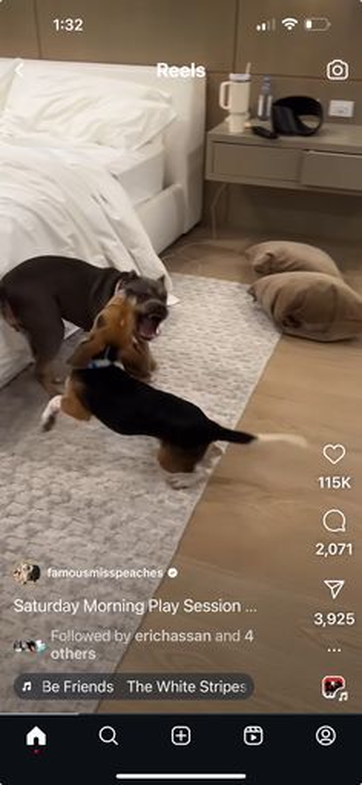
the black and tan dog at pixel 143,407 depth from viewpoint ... 8 feet.
